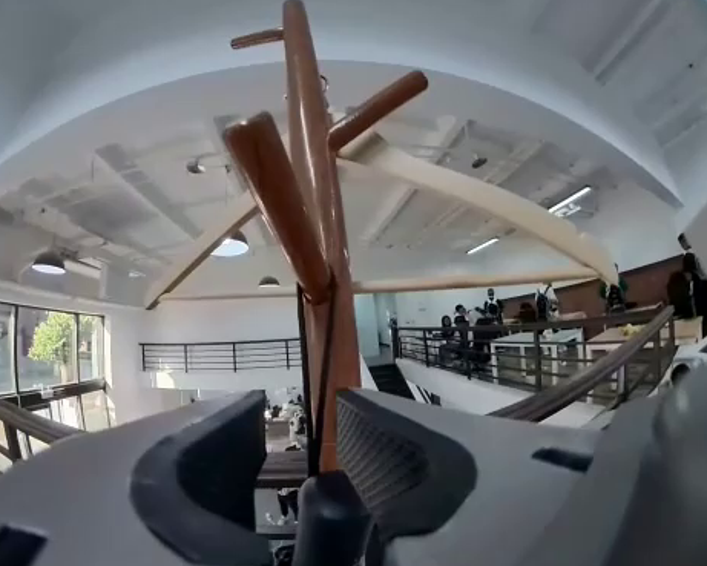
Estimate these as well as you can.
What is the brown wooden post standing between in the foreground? The wooden post is between the two black gripper jaws.
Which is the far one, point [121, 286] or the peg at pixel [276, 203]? Point [121, 286]
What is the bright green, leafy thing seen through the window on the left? A tree
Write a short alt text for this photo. A gripper reaches around a brown wooden post with pegs in a bright white room with upper-level railings.
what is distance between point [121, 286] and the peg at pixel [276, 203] 5.86 meters
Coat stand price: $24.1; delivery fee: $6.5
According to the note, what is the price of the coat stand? $24.1
